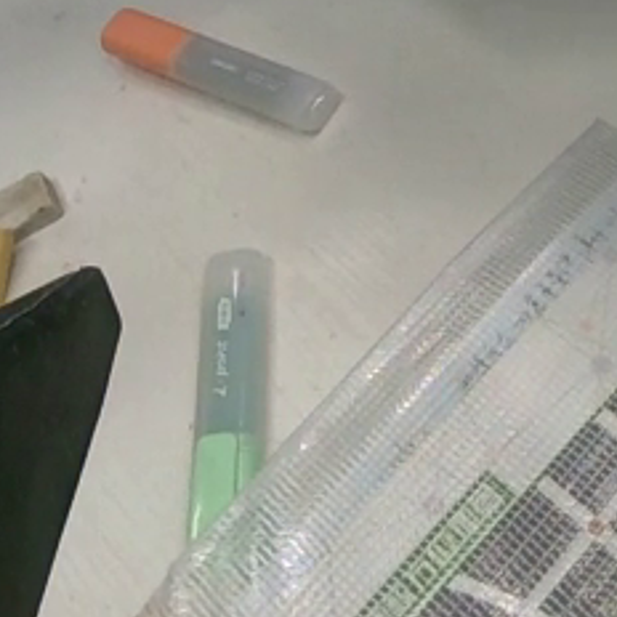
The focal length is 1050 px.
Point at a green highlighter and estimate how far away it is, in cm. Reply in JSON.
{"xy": [238, 277], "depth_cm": 39.7}
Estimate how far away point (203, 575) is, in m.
0.33
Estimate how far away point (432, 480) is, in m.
0.33
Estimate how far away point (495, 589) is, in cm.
30.2
